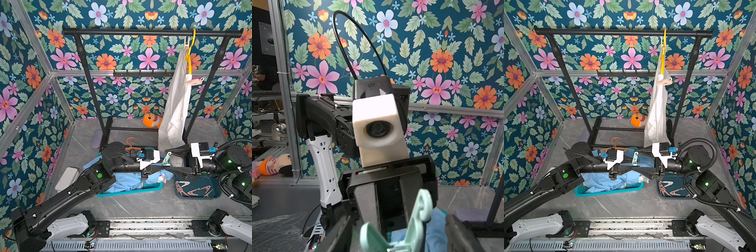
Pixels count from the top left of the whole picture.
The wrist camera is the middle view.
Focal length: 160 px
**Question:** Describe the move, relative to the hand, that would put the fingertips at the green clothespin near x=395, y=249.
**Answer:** 0.0cm right, 1.2cm down, 0.7cm back

